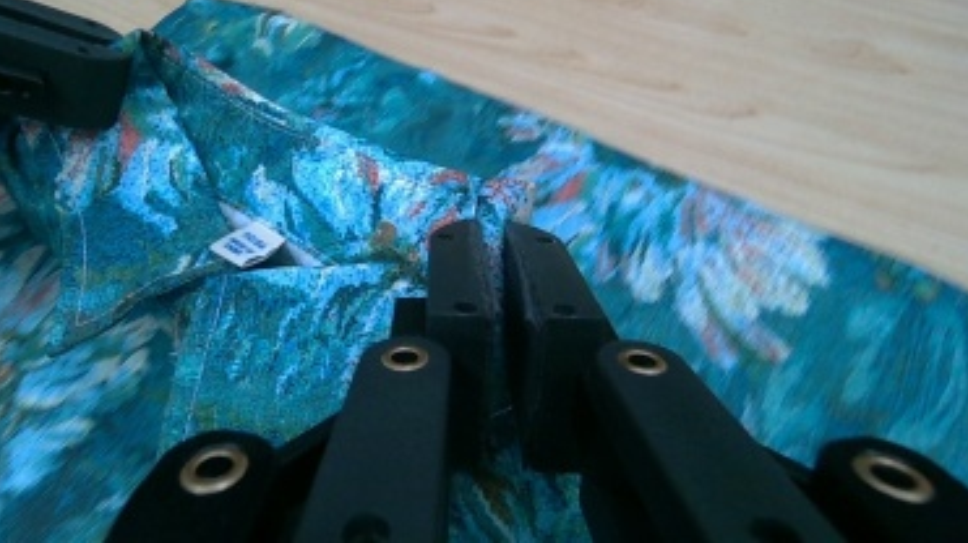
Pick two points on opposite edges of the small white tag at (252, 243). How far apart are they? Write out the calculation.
Physical span: about 1.3 cm
Edge pixels: (225, 257), (274, 233)
Span in pixels = sqrt((274 - 225)^2 + (257 - 233)^2) = 55 px
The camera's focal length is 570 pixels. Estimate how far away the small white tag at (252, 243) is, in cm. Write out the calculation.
Depth = focal length * physical span / span in pixels = 570 * 1.3 / 55 = 13.5 cm
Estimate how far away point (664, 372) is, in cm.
6.8
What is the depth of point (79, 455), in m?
0.156
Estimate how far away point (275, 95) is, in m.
0.251
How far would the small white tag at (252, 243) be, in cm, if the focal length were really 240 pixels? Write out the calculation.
Depth = focal length * physical span / span in pixels = 240 * 1.3 / 55 = 5.7 cm
